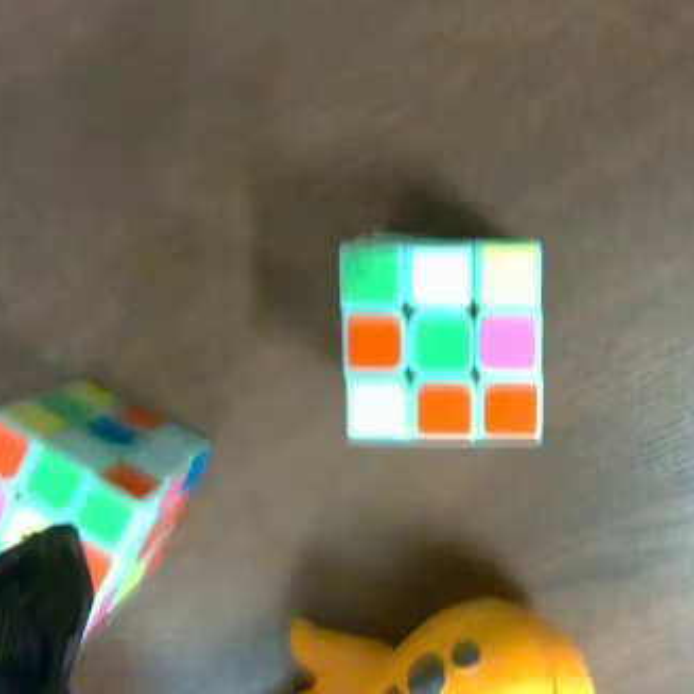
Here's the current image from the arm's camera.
Q: Between the orange toy at (484,648) and the cube at (442,321), how far is it (inches)? No need to be exact. Tell me briefly.
A: Straight line: 4 inches.
Q: For my lab report, what is the width of the cube at (442,321) (inches)? No need to be exact. Tell me briefly.
A: I'd say 2 inches.
